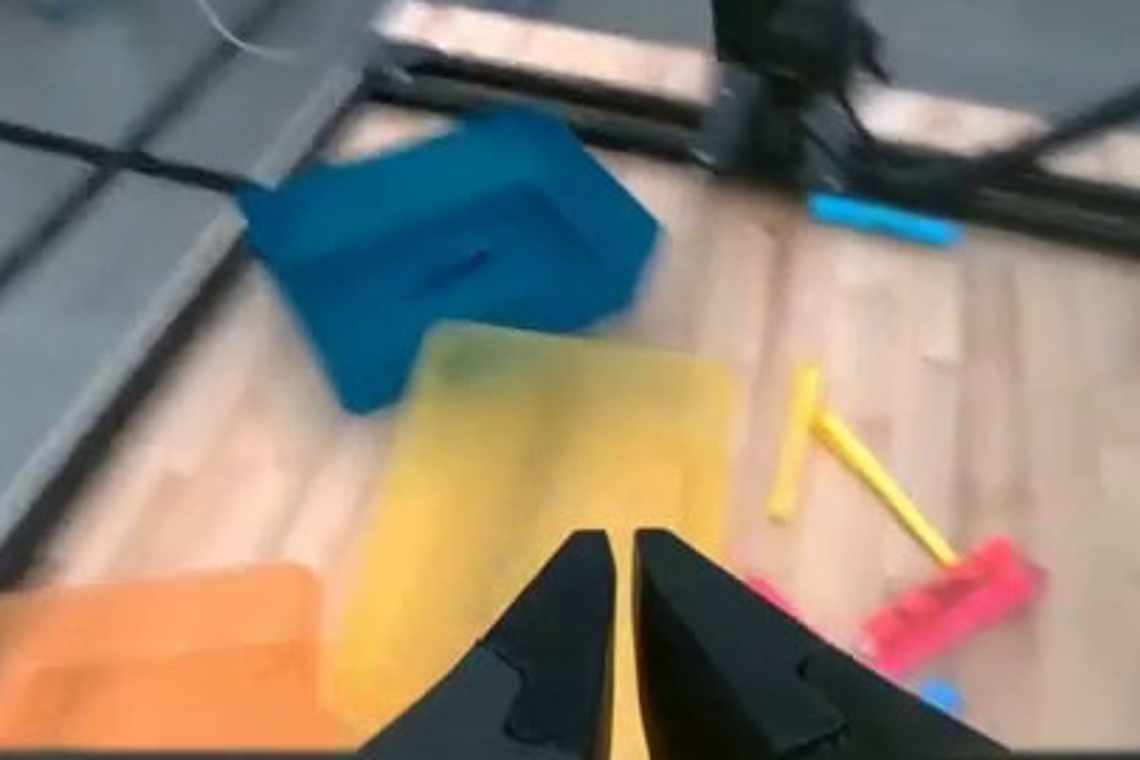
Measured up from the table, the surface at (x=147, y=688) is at 0 inches.
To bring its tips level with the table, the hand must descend 15 inches.
